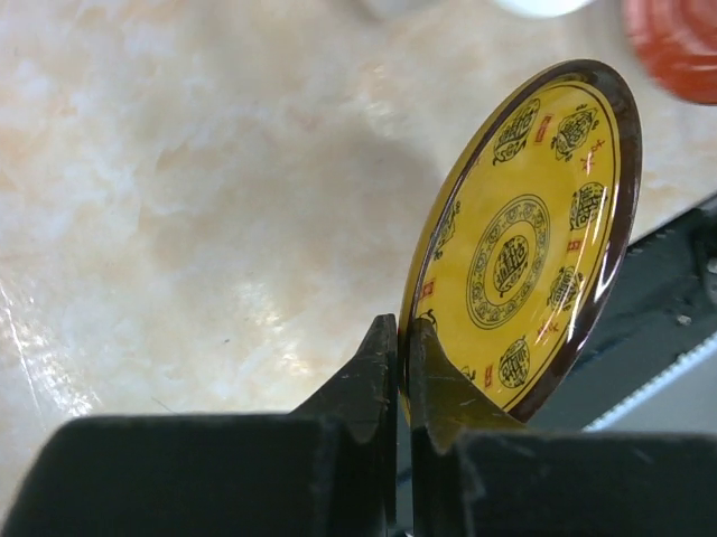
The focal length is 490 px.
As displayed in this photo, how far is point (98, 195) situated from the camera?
24.9 centimetres

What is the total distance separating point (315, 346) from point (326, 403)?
216 mm

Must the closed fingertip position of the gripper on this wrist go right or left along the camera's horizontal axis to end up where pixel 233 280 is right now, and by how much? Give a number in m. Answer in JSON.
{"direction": "left", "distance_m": 0.082}

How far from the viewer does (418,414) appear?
78 mm

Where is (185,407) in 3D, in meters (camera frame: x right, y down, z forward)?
(-0.097, 0.079, 0.282)

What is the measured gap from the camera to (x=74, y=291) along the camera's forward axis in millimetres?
255

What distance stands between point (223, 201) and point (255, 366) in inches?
3.79

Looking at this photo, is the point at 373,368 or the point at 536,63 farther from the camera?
the point at 536,63

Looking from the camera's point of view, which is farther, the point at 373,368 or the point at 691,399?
the point at 691,399

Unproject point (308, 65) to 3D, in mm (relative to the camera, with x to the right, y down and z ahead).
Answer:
(-26, -110, 265)

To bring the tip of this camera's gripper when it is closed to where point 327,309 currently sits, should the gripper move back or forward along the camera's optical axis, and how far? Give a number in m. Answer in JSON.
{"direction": "forward", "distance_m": 0.146}

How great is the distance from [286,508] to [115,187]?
0.26 meters

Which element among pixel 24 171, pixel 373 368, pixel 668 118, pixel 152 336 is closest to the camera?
pixel 373 368

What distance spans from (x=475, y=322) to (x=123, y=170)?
194 millimetres

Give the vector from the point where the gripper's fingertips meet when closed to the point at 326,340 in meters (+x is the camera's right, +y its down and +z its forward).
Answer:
(-0.033, 0.025, 0.150)

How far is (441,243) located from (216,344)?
7.19 inches

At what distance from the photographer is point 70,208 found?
24.7cm

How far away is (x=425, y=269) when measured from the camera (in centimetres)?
13.3

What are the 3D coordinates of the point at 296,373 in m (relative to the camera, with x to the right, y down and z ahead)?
(-0.037, 0.063, 0.297)

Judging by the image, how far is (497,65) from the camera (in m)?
0.30

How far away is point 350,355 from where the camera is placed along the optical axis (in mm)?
305

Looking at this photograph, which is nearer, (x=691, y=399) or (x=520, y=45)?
(x=520, y=45)

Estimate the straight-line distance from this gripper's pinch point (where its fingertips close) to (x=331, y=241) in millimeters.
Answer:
146

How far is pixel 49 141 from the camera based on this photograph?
239 millimetres

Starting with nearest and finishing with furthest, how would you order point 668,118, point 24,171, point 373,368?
point 373,368 → point 24,171 → point 668,118

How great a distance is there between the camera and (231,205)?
0.878ft

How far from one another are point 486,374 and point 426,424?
91 millimetres
